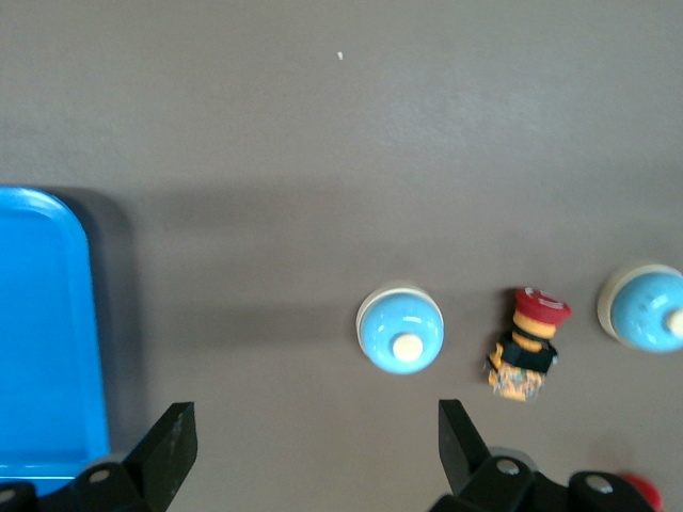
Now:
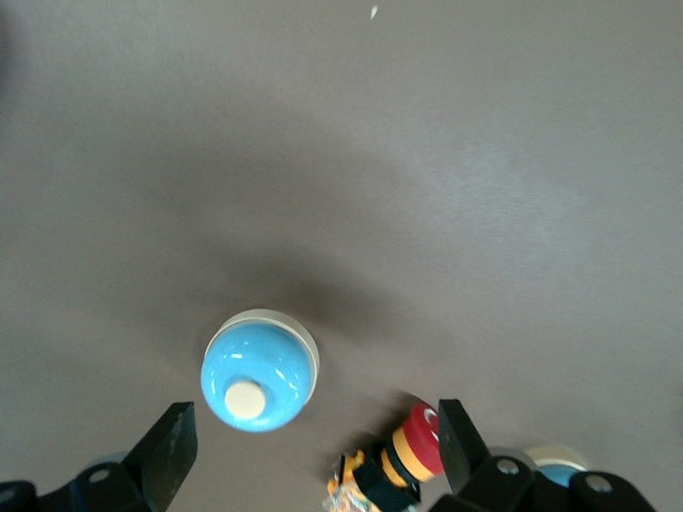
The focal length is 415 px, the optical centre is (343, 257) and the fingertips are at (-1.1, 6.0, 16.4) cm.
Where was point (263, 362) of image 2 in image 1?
[402, 319]
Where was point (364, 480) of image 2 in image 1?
[512, 359]
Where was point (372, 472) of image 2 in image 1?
[514, 350]
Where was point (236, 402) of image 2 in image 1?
[403, 353]
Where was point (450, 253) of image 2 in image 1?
[480, 178]
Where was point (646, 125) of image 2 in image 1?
[561, 14]
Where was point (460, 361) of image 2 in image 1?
[528, 245]
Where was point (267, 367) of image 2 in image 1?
[407, 321]
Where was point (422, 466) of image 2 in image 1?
[545, 326]
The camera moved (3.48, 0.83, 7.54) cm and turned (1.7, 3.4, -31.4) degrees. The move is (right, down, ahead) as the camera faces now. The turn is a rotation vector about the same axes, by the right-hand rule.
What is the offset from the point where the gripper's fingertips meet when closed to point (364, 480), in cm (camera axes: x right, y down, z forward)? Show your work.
In image 1: (512, 359)
Lens distortion: small
Corrected for the turn = (512, 359) rotated by (-1.7, -3.4, 31.4) degrees = (407, 436)
Shift in y = 436 − 480 = -44 px
Pixels from centre = 436 − 257 = 179 px
Depth = (focal length × move down − pixels from centre × move ahead) ÷ shift = (415 × 0.83 − 179 × 7.54) ÷ (-44) = (344.45 − 1349.66) ÷ (-44) = -1005.21 ÷ (-44) = 22.8 cm
Right of the camera ≈ 1.1 cm
Down from the camera ≈ 12.4 cm
Offset = (right, down, depth) − fingertips = (1.1, 12.4, 22.8) − (-1.1, 6.0, 16.4) = (2.2, 6.4, 6.4) cm
Would closing now pinch that exact spot? no
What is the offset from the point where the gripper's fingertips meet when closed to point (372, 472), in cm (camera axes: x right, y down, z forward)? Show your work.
In image 1: (514, 350)
Lens distortion: small
Corrected for the turn = (514, 350) rotated by (-1.7, -3.4, 31.4) degrees = (413, 429)
Shift in y = 429 − 472 = -43 px
Pixels from centre = 429 − 257 = 172 px
Depth = (focal length × move down − pixels from centre × move ahead) ÷ shift = (415 × 0.83 − 172 × 7.54) ÷ (-43) = (344.45 − 1296.88) ÷ (-43) = -952.43 ÷ (-43) = 22.1 cm
Right of the camera = (x − centre x) × depth ÷ focal length = (372 − 343) × 22.1 ÷ 415 = 1.5 cm
Down from the camera = (y − centre y) × depth ÷ focal length = (472 − 257) × 22.1 ÷ 415 = 11.4 cm
Offset = (right, down, depth) − fingertips = (1.5, 11.4, 22.1) − (-1.1, 6.0, 16.4) = (2.6, 5.4, 5.7) cm
Would closing now pinch that exact spot? no
